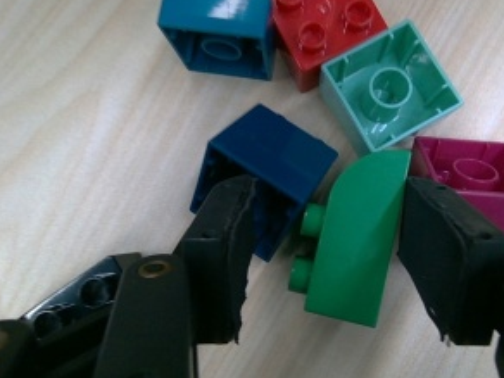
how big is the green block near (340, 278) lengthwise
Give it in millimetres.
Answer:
Roughly 43 mm at its longest.
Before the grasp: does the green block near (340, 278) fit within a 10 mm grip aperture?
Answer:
no
